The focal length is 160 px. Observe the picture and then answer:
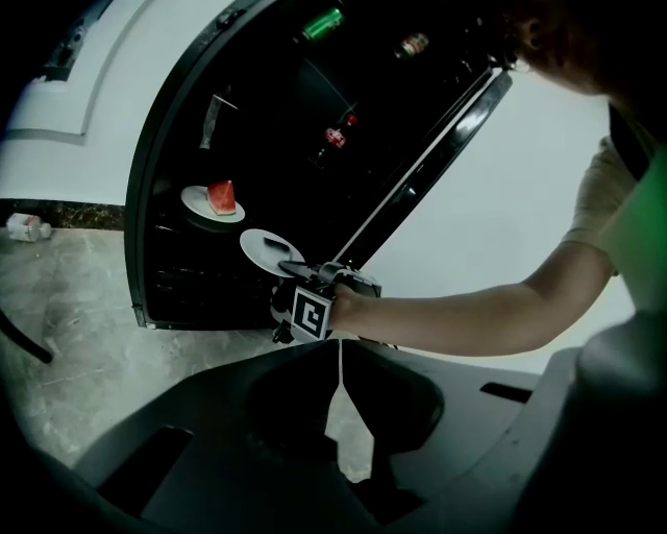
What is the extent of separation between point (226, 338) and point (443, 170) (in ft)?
2.089

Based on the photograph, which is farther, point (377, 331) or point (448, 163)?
point (448, 163)

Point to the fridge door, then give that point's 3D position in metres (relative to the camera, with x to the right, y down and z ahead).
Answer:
[439,156], at (0.202, -0.217, 0.243)

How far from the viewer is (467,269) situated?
289mm

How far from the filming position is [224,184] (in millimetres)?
263

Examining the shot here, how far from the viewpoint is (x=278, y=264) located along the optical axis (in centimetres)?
29.3

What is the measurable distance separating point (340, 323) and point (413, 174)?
31.2 cm

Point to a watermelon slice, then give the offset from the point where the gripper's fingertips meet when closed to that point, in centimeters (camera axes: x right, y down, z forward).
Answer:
(219,196), offset (-25.1, -19.5, 15.2)

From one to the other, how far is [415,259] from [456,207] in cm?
13.7

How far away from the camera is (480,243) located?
0.262 m

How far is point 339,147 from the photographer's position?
1.013ft

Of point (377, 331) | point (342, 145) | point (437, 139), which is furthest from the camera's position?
point (342, 145)

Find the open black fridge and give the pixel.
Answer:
(156, 281)

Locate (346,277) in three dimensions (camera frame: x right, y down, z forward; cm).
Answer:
(1.3, 1.9, 23.3)

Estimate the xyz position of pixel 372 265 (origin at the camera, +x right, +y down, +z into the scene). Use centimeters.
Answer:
(7.5, 0.0, 33.4)

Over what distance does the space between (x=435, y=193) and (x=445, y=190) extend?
0.023 m

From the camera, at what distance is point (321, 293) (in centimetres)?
17.2

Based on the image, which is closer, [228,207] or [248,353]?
[228,207]

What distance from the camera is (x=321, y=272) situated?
0.225m

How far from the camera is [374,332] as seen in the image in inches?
7.27
